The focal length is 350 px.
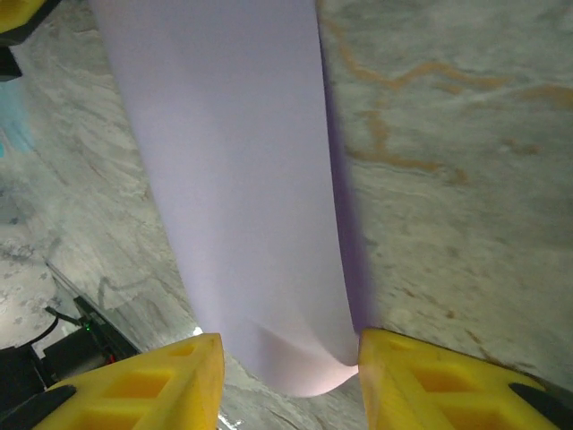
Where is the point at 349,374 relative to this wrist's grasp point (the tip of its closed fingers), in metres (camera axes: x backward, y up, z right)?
(-0.012, -0.013, 0.018)

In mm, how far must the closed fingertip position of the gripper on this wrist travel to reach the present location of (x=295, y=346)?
25

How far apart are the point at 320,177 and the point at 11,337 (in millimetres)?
790

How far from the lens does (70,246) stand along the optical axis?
38.2 cm

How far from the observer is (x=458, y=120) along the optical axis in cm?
5.7

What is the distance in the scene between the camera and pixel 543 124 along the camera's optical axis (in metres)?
0.050

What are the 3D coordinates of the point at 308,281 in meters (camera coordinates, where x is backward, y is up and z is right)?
(-0.099, -0.019, 0.006)

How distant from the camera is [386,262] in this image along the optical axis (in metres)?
0.080

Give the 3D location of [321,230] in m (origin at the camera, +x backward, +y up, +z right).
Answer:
(-0.088, -0.004, 0.009)

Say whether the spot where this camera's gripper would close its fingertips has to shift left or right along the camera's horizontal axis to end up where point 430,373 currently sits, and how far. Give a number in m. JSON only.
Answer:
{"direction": "right", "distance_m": 0.028}

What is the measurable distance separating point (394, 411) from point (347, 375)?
42 millimetres

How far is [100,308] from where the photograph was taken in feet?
1.355

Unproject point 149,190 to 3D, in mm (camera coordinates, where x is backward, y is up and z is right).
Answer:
(-159, 11, -63)

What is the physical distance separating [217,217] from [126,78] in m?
0.064

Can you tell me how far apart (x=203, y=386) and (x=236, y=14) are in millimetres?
84

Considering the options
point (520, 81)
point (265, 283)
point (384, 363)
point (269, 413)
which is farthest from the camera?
point (269, 413)

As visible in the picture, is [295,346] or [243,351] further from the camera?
[243,351]

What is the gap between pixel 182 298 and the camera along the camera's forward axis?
0.189 m

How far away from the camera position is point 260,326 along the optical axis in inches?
5.01

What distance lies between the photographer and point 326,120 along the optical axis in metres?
0.075

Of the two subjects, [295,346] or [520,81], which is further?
[295,346]

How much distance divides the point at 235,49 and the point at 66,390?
0.263ft

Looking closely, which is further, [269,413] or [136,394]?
[269,413]

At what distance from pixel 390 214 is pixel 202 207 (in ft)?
0.234

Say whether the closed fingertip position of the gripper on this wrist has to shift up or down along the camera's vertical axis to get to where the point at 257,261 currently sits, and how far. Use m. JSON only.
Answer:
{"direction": "up", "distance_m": 0.021}

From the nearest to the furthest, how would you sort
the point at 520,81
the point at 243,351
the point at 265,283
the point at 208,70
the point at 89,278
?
the point at 520,81 → the point at 208,70 → the point at 265,283 → the point at 243,351 → the point at 89,278

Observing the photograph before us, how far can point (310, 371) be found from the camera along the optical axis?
0.384 feet
